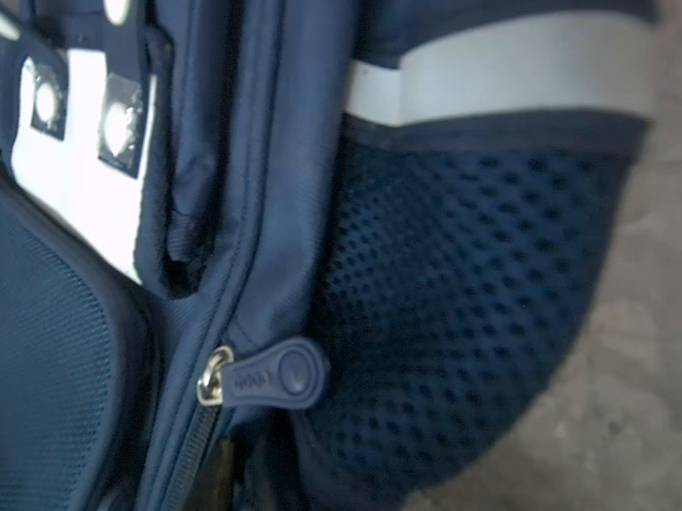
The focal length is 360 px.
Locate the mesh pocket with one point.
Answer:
[458,313]

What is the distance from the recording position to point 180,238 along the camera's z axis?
0.085m

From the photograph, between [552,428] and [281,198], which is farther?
[552,428]

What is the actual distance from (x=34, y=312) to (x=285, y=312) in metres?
0.099

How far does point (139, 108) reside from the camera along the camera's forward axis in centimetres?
8.4

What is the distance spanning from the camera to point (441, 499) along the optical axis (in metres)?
0.110

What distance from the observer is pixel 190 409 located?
92 mm

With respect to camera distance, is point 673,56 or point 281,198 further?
point 673,56

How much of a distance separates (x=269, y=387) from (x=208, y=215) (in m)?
0.042

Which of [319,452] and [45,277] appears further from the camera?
[45,277]

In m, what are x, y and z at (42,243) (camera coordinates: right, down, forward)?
(-0.105, -0.004, 0.108)

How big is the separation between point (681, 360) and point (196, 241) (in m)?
0.117

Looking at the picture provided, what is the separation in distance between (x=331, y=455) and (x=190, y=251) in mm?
55

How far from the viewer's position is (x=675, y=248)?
0.337ft

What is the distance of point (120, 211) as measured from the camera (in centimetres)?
9.0

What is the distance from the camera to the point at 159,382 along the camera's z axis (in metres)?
0.102

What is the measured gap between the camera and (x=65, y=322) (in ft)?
0.334

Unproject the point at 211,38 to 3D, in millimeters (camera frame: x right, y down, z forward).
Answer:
(-29, -45, 74)
